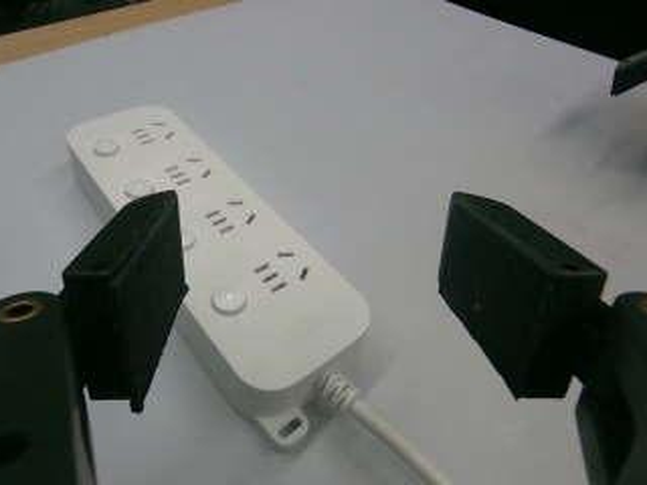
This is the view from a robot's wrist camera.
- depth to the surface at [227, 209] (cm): 22.2
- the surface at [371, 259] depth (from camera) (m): 0.260
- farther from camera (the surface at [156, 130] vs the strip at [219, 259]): surface at [156, 130]
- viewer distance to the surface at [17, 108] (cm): 30.6
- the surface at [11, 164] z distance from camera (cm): 26.5
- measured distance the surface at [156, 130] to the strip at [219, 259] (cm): 11.0
